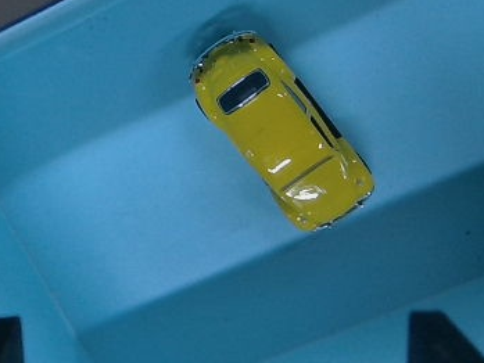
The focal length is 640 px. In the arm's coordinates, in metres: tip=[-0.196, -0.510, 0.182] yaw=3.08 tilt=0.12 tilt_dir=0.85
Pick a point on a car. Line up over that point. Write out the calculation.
Car: pixel (251, 96)
Where the gripper would land: (213, 142)
Error right in the picture ~ 0.018 m
Error up in the picture ~ 0.032 m
Picture right, in the arm's axes = (cos(yaw), sin(yaw)) = (cos(3.08), sin(3.08)) = (-0.998, 0.062)
Picture up, in the arm's axes = (-sin(yaw), cos(yaw)) = (-0.062, -0.998)
Move = error right * picture right + error up * picture up = 0.018 * (-0.998, 0.062) + 0.032 * (-0.062, -0.998) = (-0.020, -0.031) m
Goal = tip + move = (-0.196, -0.510) + (-0.020, -0.031) = (-0.216, -0.541) m
Distance to move = sqrt((-0.020)**2 + (-0.031)**2) = 0.037 m
Lined up before the move (within 0.02 m)? 0.037 >= 0.02, so no
